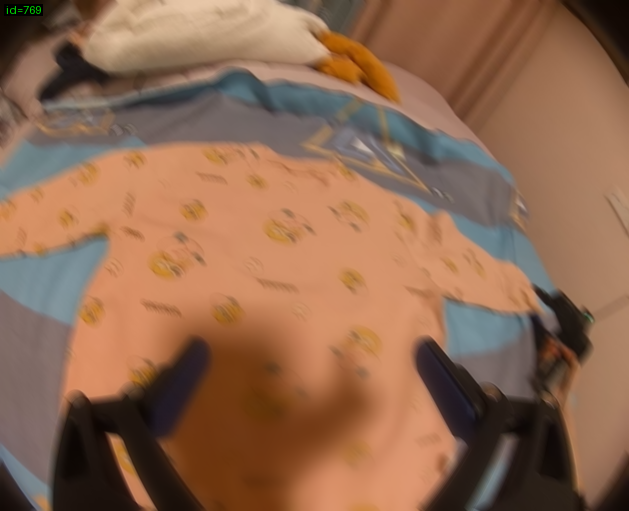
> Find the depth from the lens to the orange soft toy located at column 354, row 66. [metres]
About 0.447 m
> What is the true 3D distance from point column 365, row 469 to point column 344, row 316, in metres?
About 0.137 m
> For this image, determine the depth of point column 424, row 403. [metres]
About 0.183 m
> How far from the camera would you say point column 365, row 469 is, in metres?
About 0.140 m
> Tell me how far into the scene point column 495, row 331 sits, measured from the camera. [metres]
About 0.269 m
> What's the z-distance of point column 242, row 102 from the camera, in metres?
About 0.340 m
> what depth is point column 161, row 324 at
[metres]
About 0.155 m
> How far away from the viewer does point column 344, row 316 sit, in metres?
About 0.211 m
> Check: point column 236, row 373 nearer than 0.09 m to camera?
No
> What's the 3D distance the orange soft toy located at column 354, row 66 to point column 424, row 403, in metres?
About 0.689 m
